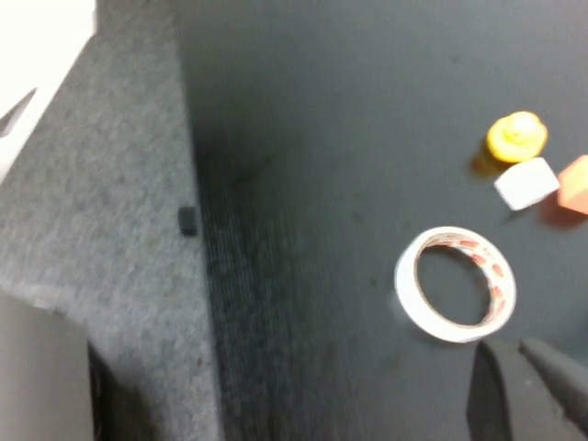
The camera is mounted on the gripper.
Input: Is the width of the white tape roll above 20 centimetres?
Output: Nope
